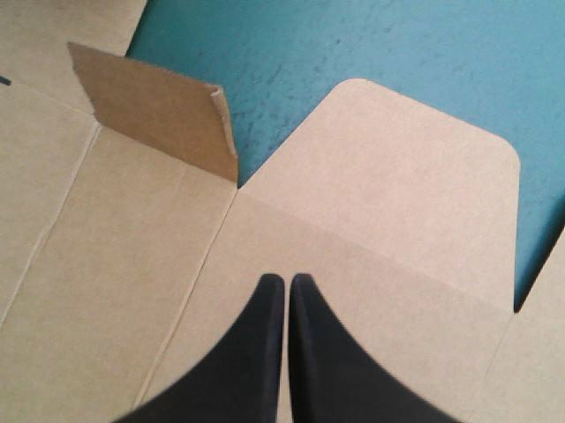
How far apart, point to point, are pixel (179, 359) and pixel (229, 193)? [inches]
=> 4.3 inches.
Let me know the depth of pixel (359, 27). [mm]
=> 279 millimetres.
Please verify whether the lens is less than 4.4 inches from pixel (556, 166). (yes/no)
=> No.
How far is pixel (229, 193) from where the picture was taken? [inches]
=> 10.9 inches.
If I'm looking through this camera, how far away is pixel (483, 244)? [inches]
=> 10.7 inches.
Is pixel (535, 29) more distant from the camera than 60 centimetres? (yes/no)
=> No.
